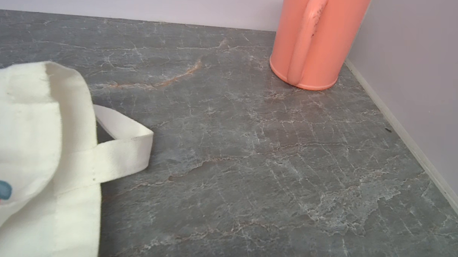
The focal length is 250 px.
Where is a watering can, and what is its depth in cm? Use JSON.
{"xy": [320, 24], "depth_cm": 27.1}
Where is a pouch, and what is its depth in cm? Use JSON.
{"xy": [3, 155], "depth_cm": 15.3}
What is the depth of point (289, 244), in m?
0.18
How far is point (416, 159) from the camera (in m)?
0.26
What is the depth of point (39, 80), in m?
0.15
